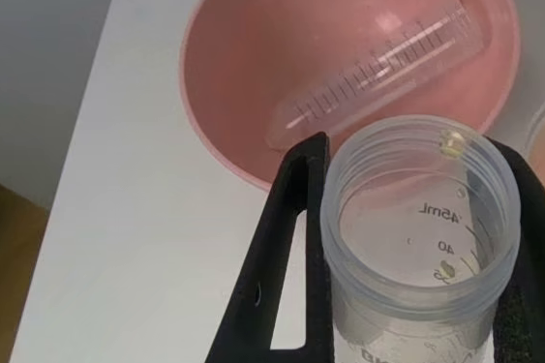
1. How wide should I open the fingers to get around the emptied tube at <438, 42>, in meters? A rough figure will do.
That'd be about 0.03 m.
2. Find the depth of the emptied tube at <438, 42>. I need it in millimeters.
Approximately 310 mm.
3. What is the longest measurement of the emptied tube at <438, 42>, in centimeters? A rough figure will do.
Around 12 cm, longest side.
